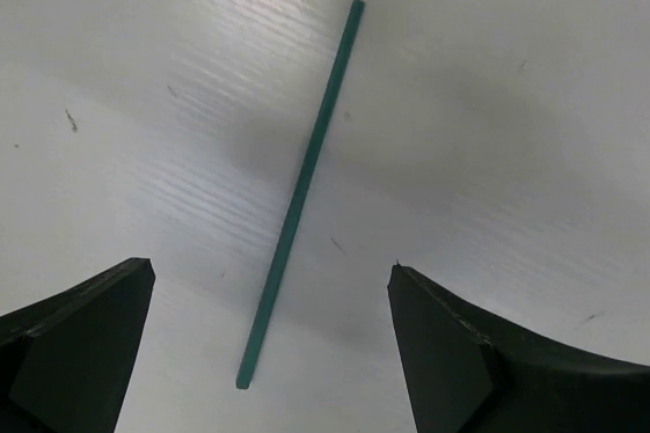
Is the separation between the dark teal plastic stick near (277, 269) and the tool tip below 2.6 cm? Write 1 for yes and 0 for no.

0

